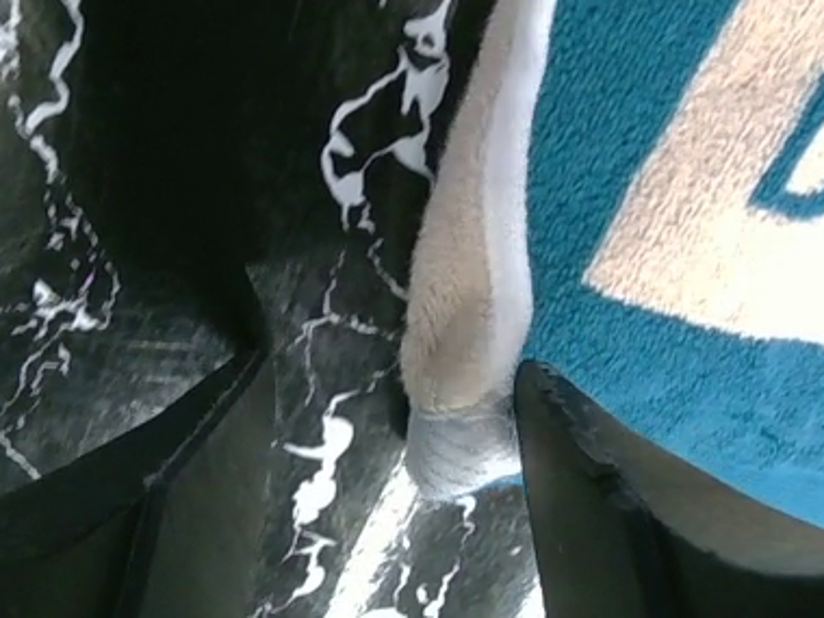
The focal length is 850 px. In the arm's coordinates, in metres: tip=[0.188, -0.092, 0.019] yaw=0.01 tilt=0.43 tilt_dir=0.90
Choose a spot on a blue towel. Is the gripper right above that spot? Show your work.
Blue towel: at (764, 183)
Where the gripper would land: (377, 338)
Error right in the picture ≈ 0.076 m
Error up in the picture ≈ 0.025 m
Picture right, in the arm's axes = (cos(yaw), sin(yaw)) = (cos(0.01), sin(0.01)) = (1.000, 0.010)
Picture up, in the arm's axes = (-sin(yaw), cos(yaw)) = (-0.010, 1.000)
Move = error right × picture right + error up × picture up = 0.076 × (1.000, 0.010) + 0.025 × (-0.010, 1.000) = (0.076, 0.026) m
Target = tip + move = (0.188, -0.092) + (0.076, 0.026) = (0.264, -0.066) m
Length of the move = √(0.076² + 0.026²) = 0.080 m
Lined up (within 0.02 m)? 0.080 ≥ 0.02, so no
